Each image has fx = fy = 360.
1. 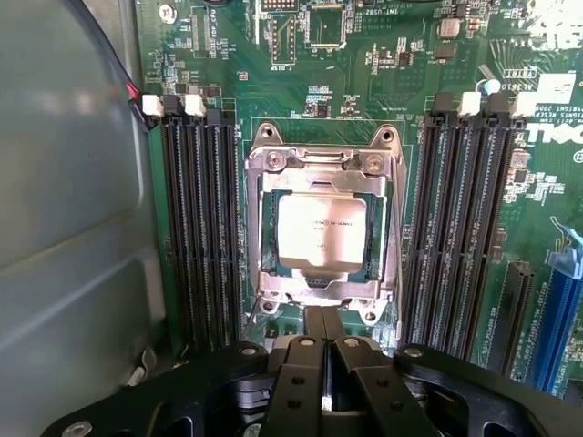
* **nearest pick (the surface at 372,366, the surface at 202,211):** the surface at 372,366
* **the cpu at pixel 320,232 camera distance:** 6.9 inches
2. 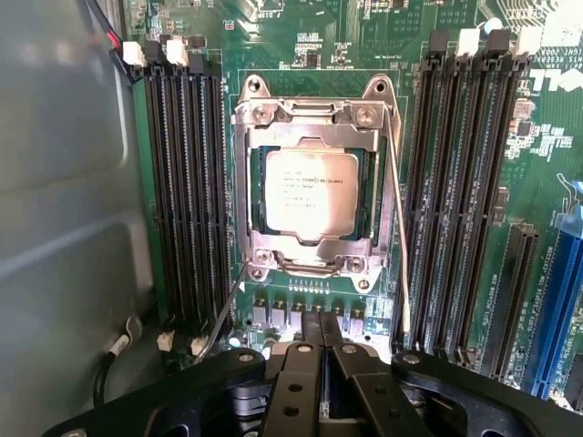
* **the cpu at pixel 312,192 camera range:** 6.6 inches
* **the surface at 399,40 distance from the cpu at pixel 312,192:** 2.9 inches
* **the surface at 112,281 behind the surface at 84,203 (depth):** 1.0 inches
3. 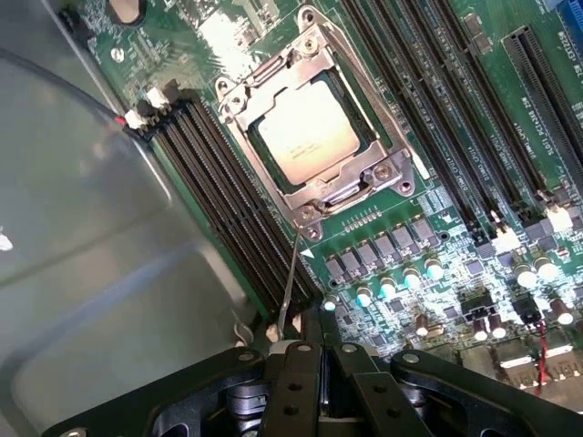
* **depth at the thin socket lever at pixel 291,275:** 8.2 inches
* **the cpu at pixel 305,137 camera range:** 7.1 inches
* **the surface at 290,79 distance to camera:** 6.9 inches
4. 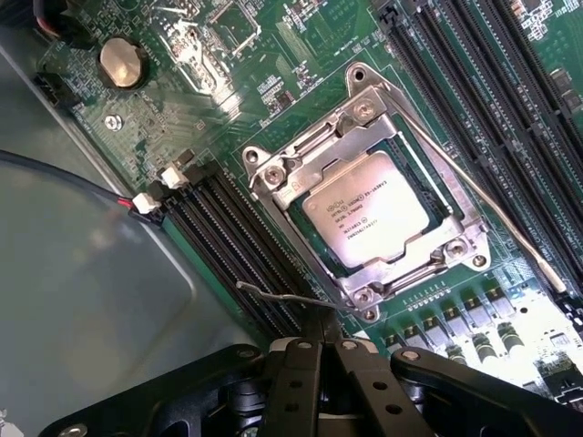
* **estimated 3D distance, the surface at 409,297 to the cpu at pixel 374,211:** 1.9 inches
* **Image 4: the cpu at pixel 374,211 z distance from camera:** 6.0 inches
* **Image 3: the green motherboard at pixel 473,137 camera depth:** 6.4 inches
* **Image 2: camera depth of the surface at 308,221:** 6.8 inches
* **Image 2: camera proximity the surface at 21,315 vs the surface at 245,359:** the surface at 245,359
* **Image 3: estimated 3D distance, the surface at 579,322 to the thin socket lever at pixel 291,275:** 5.7 inches
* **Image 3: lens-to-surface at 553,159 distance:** 6.2 inches
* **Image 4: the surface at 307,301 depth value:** 7.1 inches
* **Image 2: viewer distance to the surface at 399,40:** 5.8 inches
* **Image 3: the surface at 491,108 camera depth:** 6.2 inches
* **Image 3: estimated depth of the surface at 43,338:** 5.2 inches
